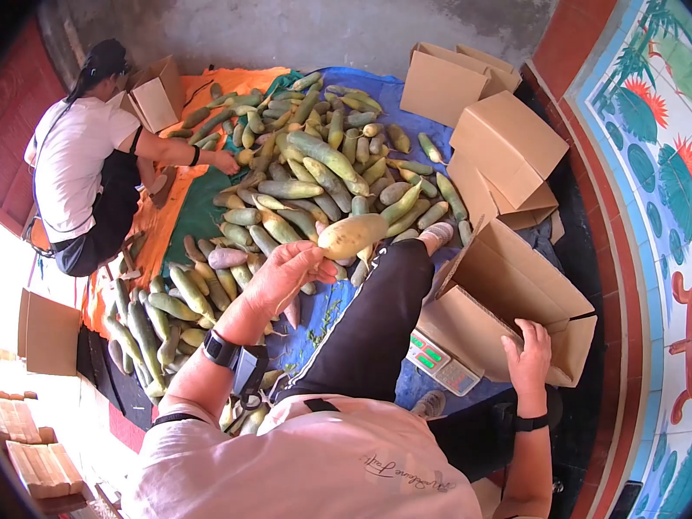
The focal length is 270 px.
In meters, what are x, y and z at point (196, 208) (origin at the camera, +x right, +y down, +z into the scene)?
(-0.629, -0.212, 0.974)

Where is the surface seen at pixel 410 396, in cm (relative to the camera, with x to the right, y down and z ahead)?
(19.8, 42.9, 74.0)

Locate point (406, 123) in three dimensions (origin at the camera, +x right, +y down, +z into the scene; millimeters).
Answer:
(278, -647, 1123)

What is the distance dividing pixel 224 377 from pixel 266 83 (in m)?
1.498

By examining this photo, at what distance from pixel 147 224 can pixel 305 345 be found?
0.873 metres

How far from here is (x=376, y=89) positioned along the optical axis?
124.2cm

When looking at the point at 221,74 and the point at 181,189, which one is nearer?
the point at 181,189

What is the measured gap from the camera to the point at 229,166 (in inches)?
36.58

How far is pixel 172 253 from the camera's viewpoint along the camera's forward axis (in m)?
0.876

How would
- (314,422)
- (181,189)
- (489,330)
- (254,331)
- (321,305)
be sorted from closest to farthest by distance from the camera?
(314,422)
(254,331)
(489,330)
(321,305)
(181,189)

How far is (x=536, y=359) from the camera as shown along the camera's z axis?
323 mm

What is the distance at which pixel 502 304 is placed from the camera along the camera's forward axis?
640 millimetres

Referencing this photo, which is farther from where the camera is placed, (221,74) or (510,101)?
(221,74)

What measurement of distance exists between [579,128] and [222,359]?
1340mm

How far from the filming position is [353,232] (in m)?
0.348

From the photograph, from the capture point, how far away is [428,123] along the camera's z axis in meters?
1.145

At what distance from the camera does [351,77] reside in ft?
4.293

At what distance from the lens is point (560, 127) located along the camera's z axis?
759mm

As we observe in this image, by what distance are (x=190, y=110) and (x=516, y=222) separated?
1.851m

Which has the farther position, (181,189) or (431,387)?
(181,189)

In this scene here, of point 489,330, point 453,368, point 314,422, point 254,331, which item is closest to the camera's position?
point 314,422

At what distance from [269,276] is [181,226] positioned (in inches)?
33.95

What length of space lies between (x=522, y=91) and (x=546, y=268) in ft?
4.217
